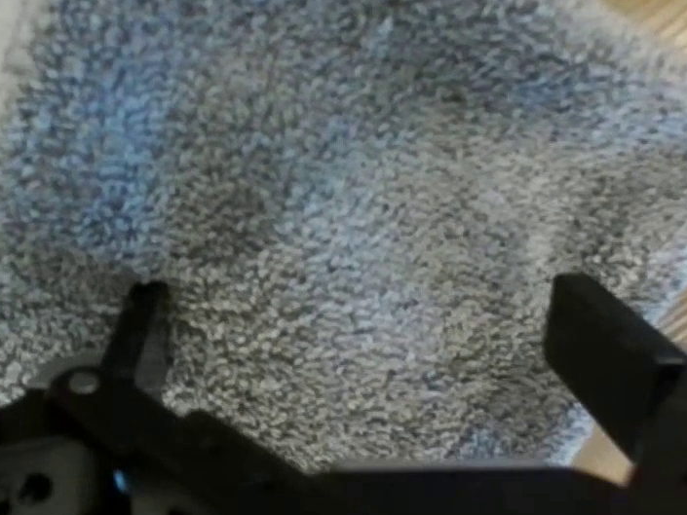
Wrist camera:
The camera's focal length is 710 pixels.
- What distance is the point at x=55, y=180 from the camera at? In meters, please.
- Depth: 0.135 meters.
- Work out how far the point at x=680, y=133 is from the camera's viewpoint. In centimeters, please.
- Depth: 16.7 centimeters.
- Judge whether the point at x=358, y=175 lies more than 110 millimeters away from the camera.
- yes
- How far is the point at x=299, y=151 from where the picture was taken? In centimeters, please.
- About 14.7 centimeters.
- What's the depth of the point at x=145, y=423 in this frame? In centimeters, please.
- Estimated at 9.6 centimeters.
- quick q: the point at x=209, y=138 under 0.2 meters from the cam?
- yes
